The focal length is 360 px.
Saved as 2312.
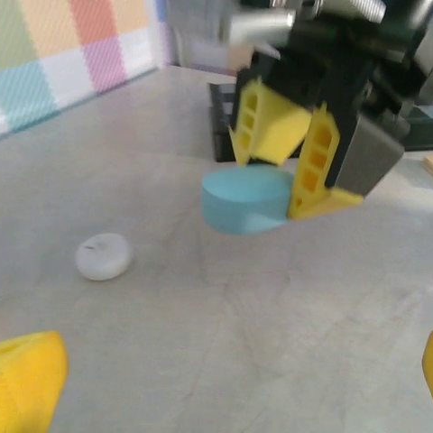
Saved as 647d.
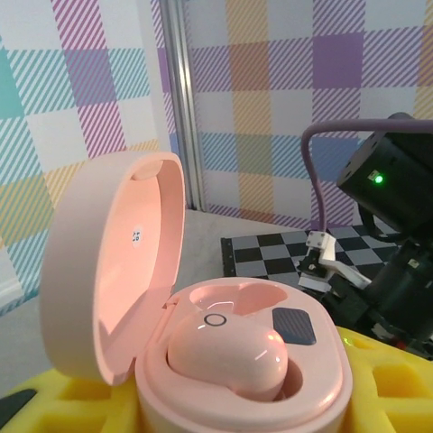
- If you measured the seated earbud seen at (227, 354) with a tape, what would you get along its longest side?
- 2.1 cm
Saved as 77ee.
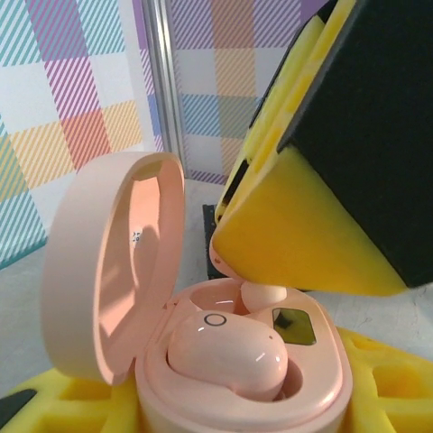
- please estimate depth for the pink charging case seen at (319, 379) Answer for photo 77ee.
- 5.7 cm
